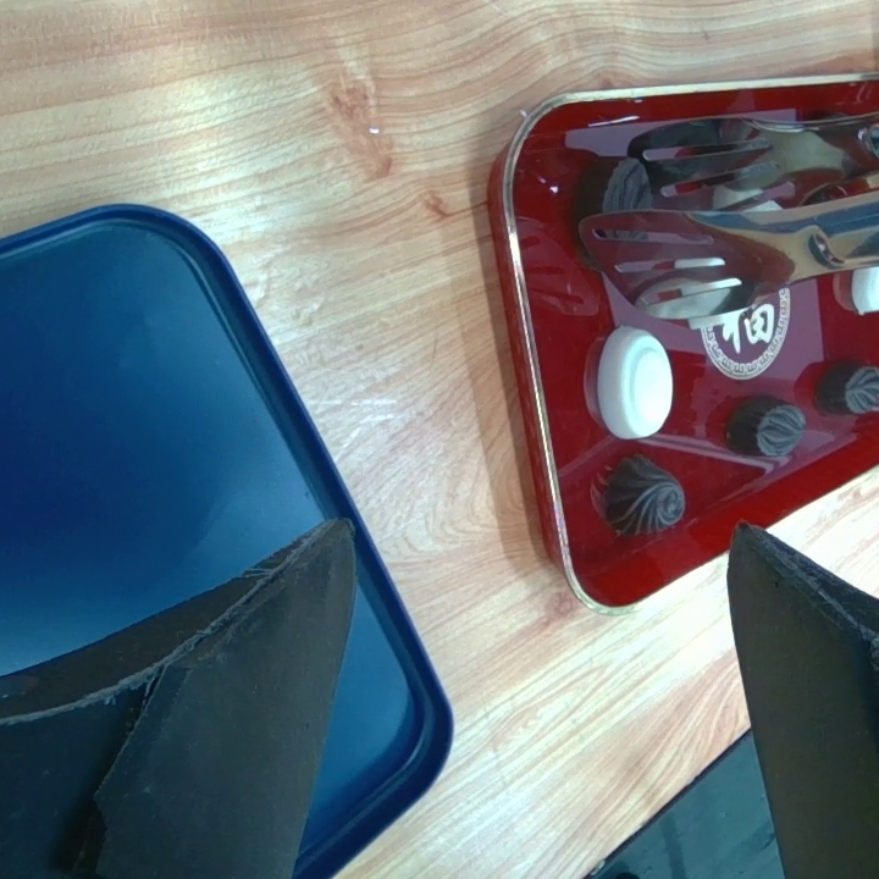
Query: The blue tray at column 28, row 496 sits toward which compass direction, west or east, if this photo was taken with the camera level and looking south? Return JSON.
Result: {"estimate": "east"}
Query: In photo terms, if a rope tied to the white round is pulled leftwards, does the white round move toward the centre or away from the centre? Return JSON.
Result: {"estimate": "toward the centre"}
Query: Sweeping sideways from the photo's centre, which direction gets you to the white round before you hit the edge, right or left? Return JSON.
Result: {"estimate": "right"}
